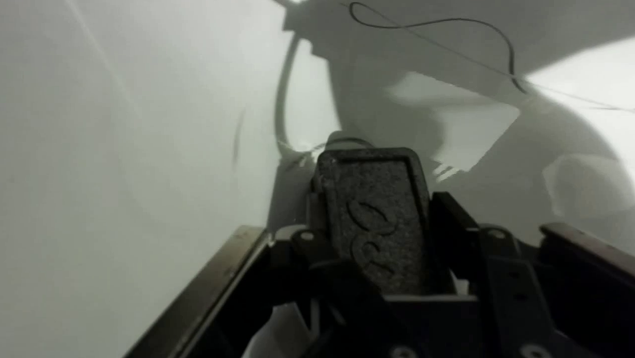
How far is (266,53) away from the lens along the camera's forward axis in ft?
0.858

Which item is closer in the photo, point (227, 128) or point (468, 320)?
point (468, 320)

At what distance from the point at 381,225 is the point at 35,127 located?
0.229 metres

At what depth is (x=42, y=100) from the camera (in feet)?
0.790

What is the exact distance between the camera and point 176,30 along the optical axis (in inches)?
10.35

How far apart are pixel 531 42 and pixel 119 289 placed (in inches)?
12.94

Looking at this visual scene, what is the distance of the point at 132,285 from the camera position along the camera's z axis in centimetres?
21.6

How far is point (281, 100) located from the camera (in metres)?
0.253

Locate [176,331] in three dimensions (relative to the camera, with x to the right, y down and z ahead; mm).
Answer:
(-31, 34, 82)

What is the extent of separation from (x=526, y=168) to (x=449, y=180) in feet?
0.179

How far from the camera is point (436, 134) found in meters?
0.254

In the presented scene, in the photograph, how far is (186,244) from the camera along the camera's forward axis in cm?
22.4

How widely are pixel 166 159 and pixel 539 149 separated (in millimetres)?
252

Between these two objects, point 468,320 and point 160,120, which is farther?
point 160,120

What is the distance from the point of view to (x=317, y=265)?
0.330 feet

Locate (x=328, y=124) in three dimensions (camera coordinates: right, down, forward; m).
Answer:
(0.007, -0.037, 0.251)

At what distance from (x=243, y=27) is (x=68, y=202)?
0.539ft

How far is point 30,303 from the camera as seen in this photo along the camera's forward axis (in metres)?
0.208

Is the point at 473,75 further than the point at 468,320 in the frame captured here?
Yes

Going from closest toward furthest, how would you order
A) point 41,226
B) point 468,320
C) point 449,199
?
point 468,320 → point 449,199 → point 41,226

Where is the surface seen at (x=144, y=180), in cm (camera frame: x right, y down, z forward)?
(-10.9, 0.1, 23.1)

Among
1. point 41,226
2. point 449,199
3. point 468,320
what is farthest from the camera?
point 41,226

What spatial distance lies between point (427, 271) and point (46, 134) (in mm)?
244
